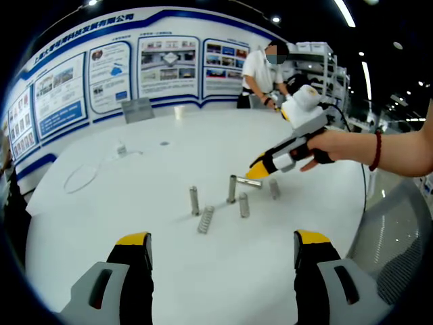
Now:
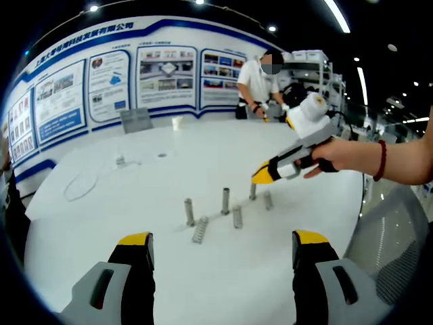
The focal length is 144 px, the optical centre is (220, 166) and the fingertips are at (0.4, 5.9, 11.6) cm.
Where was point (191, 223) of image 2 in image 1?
[196, 212]
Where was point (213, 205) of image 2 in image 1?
[219, 193]
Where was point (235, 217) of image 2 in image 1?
[242, 205]
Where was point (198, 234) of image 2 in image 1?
[204, 223]
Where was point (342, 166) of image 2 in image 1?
[338, 157]
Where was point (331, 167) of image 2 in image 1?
[327, 158]
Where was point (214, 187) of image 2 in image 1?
[218, 175]
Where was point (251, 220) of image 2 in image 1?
[257, 209]
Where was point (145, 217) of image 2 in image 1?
[148, 207]
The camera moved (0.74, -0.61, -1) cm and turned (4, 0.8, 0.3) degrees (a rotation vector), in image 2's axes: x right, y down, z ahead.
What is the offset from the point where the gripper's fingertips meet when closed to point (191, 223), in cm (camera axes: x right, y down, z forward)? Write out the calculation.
Same point in image 1: (196, 212)
Lens distortion: small
With the camera's turn undone = (196, 212) rotated by (-4, -0.8, -0.3) degrees = (194, 224)
Shift in x = 194 - 191 = 3 px, too small to triangulate
Depth by eye ≈ 23.8 cm
Right of the camera ≈ -5.2 cm
Down from the camera ≈ 10.1 cm
From the fingertips = (right, down, depth) - fingertips = (-5.2, 10.1, 23.8) - (0.4, 5.9, 11.6) = (-5.6, 4.2, 12.2) cm
Would closing now pinch that exact spot? no
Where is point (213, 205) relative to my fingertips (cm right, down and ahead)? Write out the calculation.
Same point in image 1: (219, 193)
Lens distortion: small
With the camera's turn undone = (219, 193) rotated by (-4, -0.8, -0.3) degrees = (217, 204)
Shift in x = 217 - 213 = 4 px, too small to triangulate
Depth by eye ≈ 29.8 cm
Right of the camera ≈ -1.5 cm
Down from the camera ≈ 8.4 cm
From the fingertips = (right, down, depth) - fingertips = (-1.5, 8.4, 29.8) - (0.4, 5.9, 11.6) = (-1.9, 2.5, 18.2) cm
Would closing now pinch that exact spot? no
